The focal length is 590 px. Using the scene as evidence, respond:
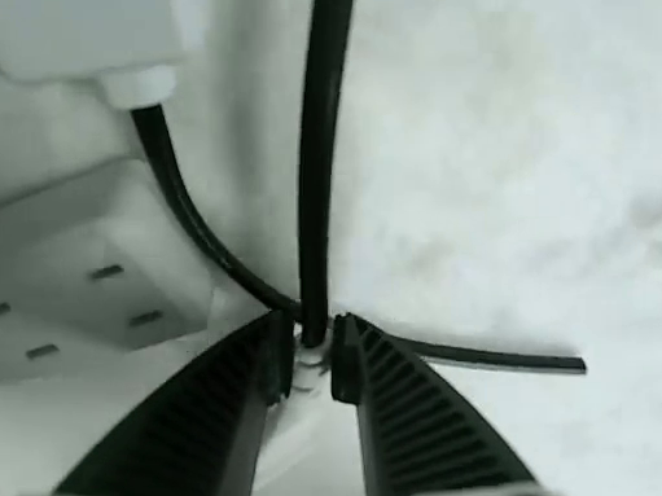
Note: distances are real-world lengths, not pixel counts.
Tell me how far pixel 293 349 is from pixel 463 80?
0.066 metres

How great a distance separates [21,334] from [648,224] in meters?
0.121

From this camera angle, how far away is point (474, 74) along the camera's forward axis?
97mm

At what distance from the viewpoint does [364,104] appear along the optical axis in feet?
0.328

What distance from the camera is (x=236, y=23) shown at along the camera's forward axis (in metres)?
0.091

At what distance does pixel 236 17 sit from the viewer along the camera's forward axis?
0.296ft

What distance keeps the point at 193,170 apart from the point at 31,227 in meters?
0.029

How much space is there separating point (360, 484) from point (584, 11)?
0.470 ft

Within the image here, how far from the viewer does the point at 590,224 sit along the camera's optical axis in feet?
0.388

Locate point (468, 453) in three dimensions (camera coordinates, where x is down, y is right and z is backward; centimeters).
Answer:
(3.1, 2.1, -8.9)

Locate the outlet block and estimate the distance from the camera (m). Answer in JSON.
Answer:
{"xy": [47, 295], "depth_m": 0.098}

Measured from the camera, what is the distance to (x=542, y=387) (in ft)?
0.502

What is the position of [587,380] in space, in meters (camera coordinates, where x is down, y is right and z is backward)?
(0.034, 0.065, -0.151)

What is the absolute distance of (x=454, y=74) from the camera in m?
0.097

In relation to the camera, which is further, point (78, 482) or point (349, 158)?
point (349, 158)

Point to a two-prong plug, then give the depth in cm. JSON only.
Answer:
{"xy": [307, 359], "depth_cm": 12.8}

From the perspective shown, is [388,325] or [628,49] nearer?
[628,49]

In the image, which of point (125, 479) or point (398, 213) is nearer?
point (125, 479)

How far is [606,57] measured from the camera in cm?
9.6
